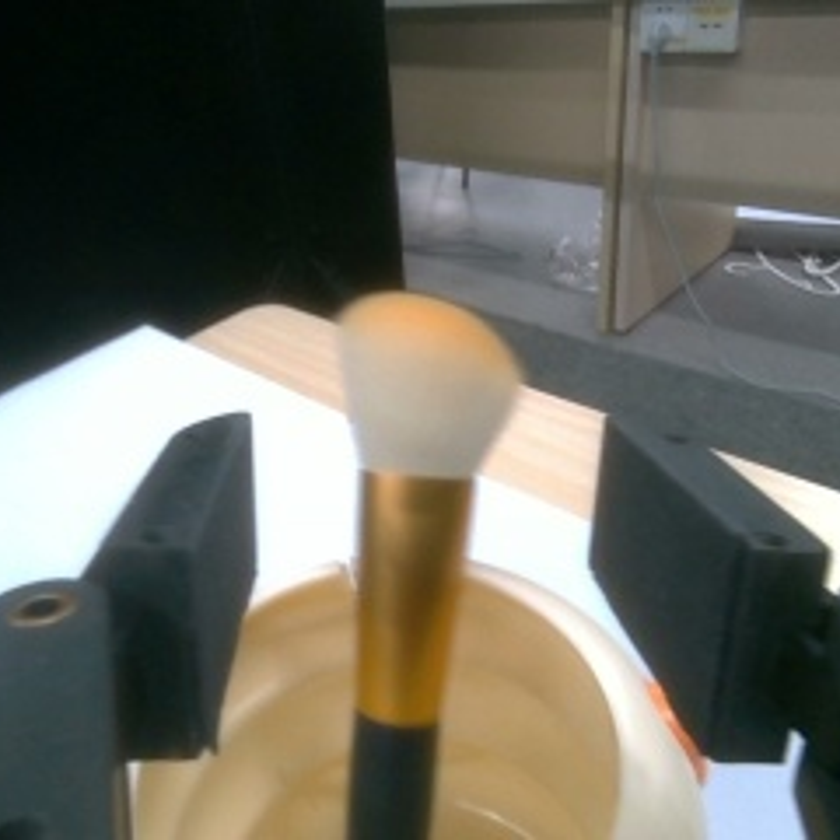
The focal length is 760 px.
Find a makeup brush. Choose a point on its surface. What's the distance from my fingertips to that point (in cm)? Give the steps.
Where the fingertips would meet: pixel (415, 463), depth: about 11.2 cm
Makeup brush: pixel (432, 376), depth: about 13.2 cm
Forward = object depth - fingertip depth = 13.2 - 11.2 = 2.0 cm
Right of the fingertips: about 0.4 cm
Down from the fingertips: about -1.4 cm
Straight-line distance = sqrt(forward^2 + right^2 + down^2) = sqrt(2.0^2 + 0.4^2 + (-1.4)^2) = 2.5 cm
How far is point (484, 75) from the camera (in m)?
1.579
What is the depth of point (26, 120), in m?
0.762
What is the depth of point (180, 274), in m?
0.975
